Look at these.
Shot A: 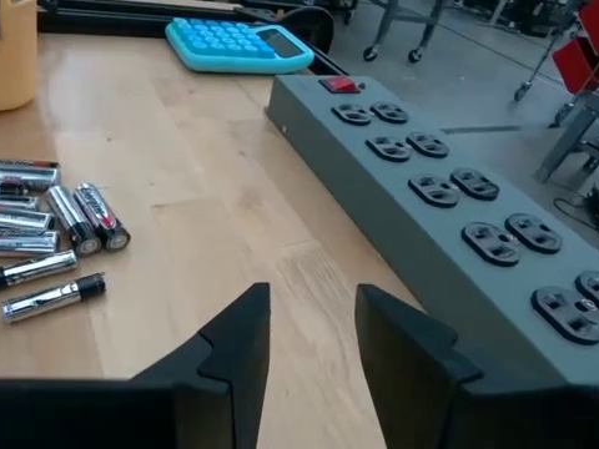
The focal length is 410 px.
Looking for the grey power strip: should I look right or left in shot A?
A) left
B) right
B

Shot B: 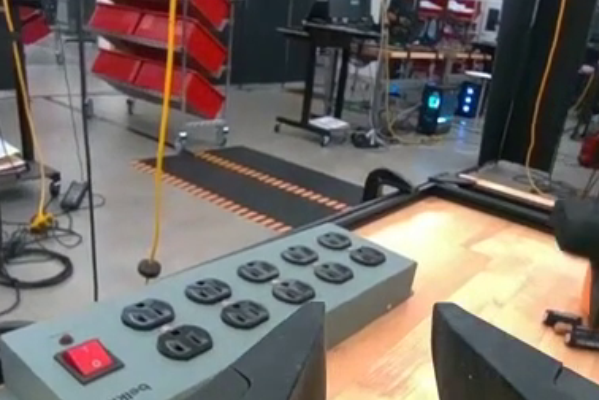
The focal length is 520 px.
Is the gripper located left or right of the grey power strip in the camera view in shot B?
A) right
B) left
A

